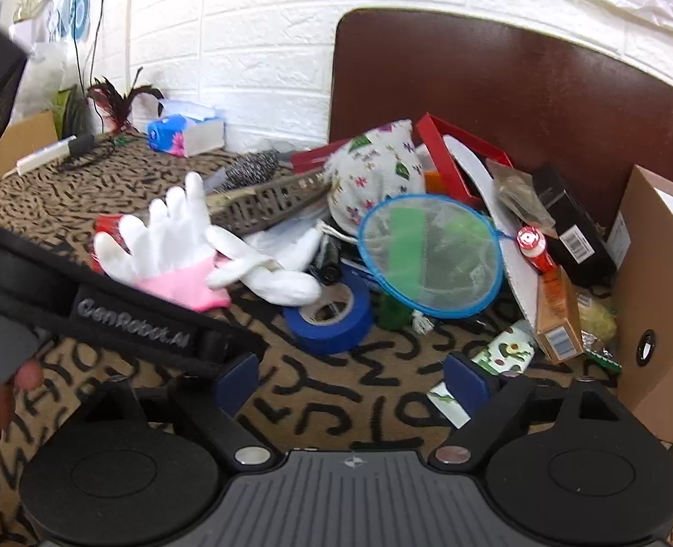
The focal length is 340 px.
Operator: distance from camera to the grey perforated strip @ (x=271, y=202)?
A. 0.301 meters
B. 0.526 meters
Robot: A.
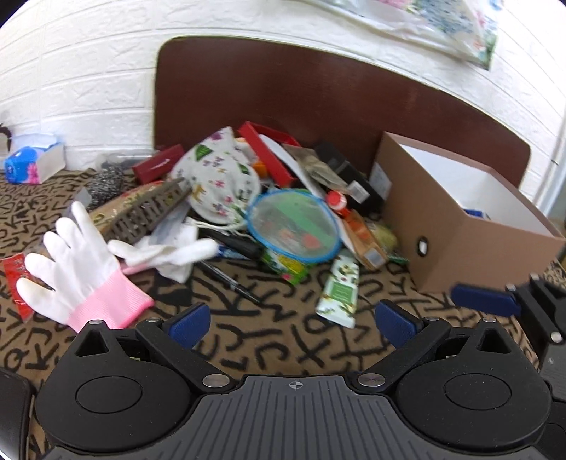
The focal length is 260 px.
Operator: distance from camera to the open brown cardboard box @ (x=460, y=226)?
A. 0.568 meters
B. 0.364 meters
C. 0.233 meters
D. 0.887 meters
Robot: C.
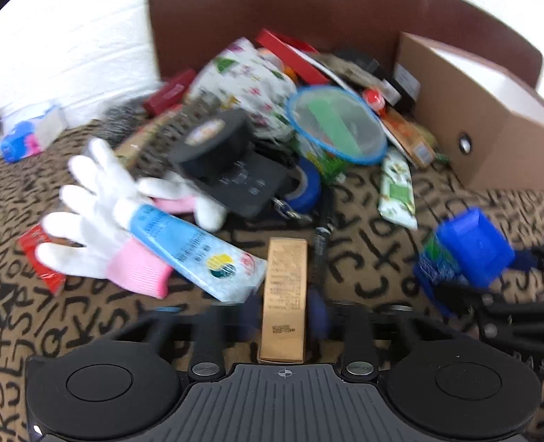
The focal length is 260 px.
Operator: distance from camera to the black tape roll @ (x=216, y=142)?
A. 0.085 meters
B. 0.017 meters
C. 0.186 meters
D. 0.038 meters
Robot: C.
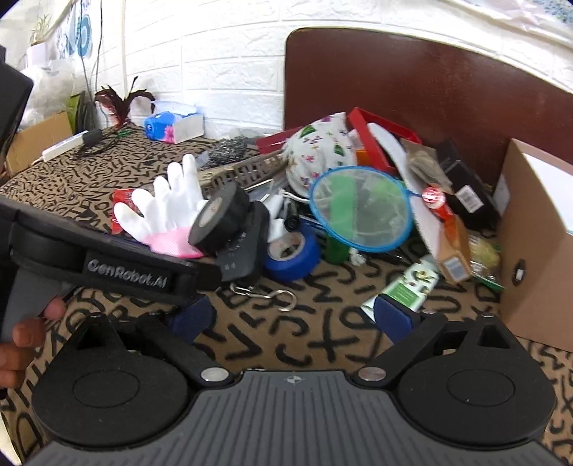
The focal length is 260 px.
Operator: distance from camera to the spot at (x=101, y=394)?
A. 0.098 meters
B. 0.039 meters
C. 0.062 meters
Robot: B.
